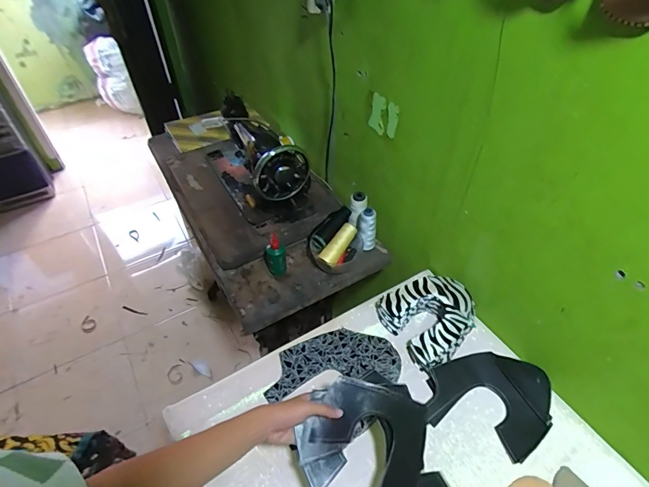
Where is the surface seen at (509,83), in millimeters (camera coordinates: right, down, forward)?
(261, -226, 547)

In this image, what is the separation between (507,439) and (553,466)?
72 millimetres

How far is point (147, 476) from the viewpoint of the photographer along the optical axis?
1.359 feet

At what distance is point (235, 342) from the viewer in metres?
1.567

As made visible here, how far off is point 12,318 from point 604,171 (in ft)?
6.581

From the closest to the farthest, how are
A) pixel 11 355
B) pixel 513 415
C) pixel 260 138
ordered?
1. pixel 513 415
2. pixel 260 138
3. pixel 11 355

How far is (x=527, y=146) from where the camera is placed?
56.0cm

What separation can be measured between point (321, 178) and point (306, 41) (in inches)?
15.19

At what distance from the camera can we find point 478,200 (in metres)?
0.691

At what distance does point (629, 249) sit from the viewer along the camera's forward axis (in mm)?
494

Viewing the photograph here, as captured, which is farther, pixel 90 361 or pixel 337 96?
pixel 90 361

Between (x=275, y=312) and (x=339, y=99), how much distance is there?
533mm

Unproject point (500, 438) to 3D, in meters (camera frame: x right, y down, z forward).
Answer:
(0.295, 0.326, 0.650)

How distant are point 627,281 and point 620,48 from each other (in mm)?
287

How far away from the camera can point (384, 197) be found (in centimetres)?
98.2

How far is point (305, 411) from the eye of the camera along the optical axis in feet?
1.785

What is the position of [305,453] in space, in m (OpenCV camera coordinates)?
(-0.026, 0.295, 0.545)

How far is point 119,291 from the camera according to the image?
1766 millimetres

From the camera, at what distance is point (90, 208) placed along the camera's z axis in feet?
7.151

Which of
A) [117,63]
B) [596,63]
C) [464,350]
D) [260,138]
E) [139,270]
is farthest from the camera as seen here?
[117,63]

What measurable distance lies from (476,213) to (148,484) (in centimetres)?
63.7

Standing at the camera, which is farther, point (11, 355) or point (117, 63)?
point (117, 63)

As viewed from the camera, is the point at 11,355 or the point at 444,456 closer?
the point at 444,456
